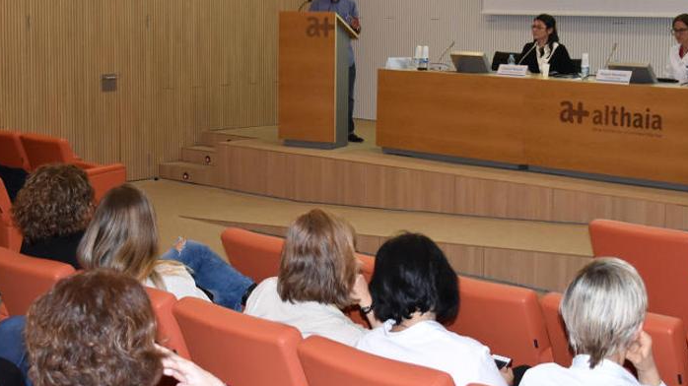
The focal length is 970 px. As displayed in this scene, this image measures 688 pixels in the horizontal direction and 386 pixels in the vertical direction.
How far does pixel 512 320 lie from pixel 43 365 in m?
1.78

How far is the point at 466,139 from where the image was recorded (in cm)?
787

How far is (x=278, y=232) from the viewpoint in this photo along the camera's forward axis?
736 centimetres

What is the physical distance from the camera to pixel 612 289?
2417 mm

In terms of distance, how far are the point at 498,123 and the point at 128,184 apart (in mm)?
4639

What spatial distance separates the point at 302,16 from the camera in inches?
333

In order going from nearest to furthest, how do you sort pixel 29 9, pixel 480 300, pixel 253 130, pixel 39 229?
pixel 480 300
pixel 39 229
pixel 29 9
pixel 253 130

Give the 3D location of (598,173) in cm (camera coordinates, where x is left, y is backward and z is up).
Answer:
(-189, -718, 14)

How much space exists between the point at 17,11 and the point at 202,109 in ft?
7.64

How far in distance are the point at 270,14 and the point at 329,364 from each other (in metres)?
8.75

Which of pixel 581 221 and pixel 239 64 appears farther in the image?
pixel 239 64

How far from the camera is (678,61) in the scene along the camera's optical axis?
757cm

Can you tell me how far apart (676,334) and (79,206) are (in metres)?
2.41

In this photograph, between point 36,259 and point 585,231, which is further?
point 585,231

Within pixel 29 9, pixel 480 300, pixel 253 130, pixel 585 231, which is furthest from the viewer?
pixel 253 130

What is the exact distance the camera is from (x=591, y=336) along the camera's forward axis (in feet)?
7.87

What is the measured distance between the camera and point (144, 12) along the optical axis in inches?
377

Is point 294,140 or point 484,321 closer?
point 484,321

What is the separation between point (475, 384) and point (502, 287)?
1160mm

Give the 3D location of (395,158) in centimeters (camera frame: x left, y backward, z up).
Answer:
(-44, -825, 30)

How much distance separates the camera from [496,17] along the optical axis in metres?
10.3

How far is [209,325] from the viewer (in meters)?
2.78

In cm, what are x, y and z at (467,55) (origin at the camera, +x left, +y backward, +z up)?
(-100, -788, 112)
